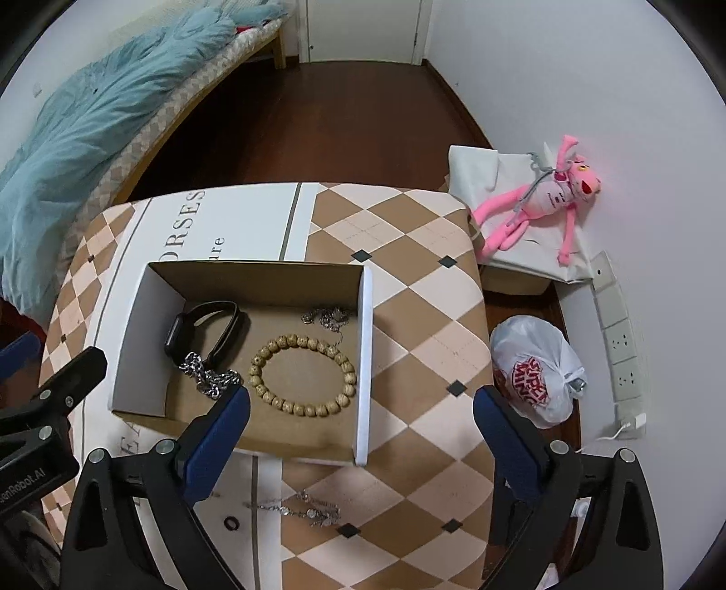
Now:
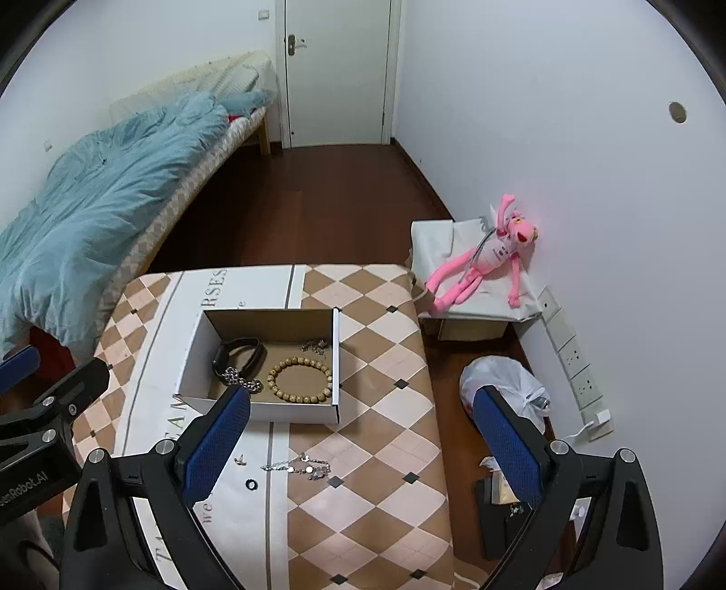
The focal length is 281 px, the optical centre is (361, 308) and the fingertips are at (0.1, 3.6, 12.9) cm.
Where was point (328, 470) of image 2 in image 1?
[338, 515]
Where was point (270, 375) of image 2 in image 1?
[254, 365]
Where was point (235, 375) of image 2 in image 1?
[198, 367]
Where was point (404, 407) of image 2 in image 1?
[458, 427]
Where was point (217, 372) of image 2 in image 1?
[172, 360]
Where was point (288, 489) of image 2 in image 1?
[281, 535]
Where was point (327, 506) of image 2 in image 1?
[335, 559]
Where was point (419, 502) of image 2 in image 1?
[456, 553]
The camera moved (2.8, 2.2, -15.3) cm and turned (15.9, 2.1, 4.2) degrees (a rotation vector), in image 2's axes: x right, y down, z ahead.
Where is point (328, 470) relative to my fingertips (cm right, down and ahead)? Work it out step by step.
Same point in image 1: (338, 515)
Lens distortion: too large to triangulate
Estimated depth ≈ 27.4 cm
Right of the camera ≈ -3.7 cm
Down from the camera ≈ 18.1 cm
Offset = (right, down, depth) − fingertips = (-3.7, 18.1, 27.4) − (0.1, 3.6, 12.9) = (-3.8, 14.5, 14.5) cm
Between the fingers? no
